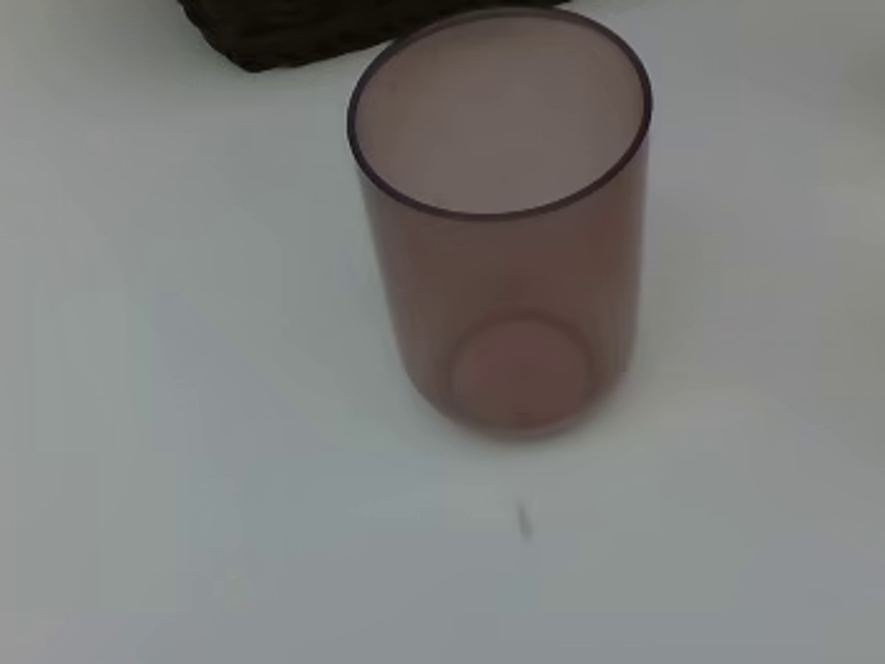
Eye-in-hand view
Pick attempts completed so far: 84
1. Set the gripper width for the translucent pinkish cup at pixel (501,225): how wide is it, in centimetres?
About 6.2 cm.
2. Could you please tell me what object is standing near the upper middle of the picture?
An empty see-through cup
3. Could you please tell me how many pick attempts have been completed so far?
84 pick attempts
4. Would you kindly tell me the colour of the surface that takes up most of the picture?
Pale greyish white
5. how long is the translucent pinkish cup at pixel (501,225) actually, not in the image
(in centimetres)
About 10.8 cm.
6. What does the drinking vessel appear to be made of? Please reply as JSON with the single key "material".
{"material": "translucent plastic or glass"}
